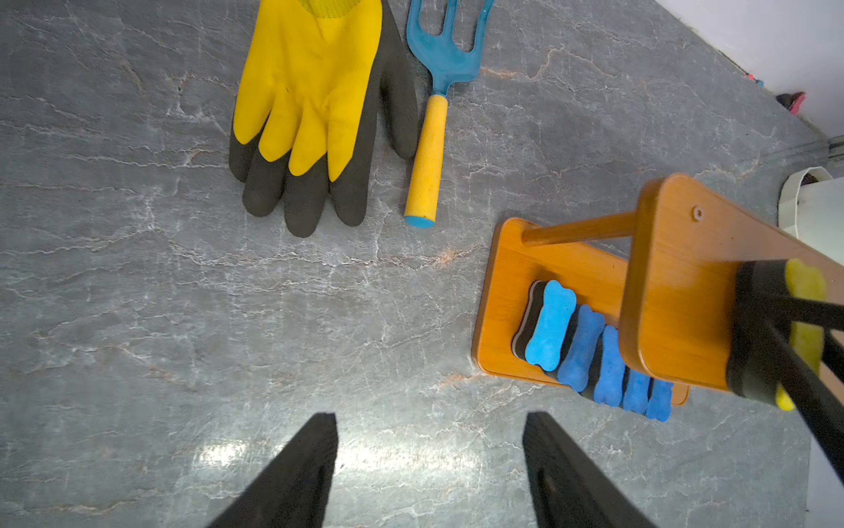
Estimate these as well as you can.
> Horizontal and vertical move so the jaws point at the yellow glove at (x=326, y=50)? Report lengths in centimetres.
7.2 centimeters to the left, then 11.9 centimeters up.
> How far do the fingertips need to slide left or right to match up with the blue garden fork at (x=452, y=64)? Report lengths in centimetres.
2.4 centimeters to the right.
> The yellow handle at (x=423, y=195): nearer than 7 centimeters to the end effector's fingertips?
No.
> How deep is the yellow glove at (x=326, y=50) relative to the fingertips, in the gripper's pointing direction? Report lengths in centimetres.
Approx. 19.5 centimeters.
> What's the distance from my viewpoint to the blue garden fork at (x=452, y=64)? Report lengths in centimetres.
Approx. 25.4 centimeters.
> vertical offset of the blue garden fork at (x=452, y=64) from the tool axis in the gripper's frame? Report lengths in centimetres.
11.3 centimeters up.
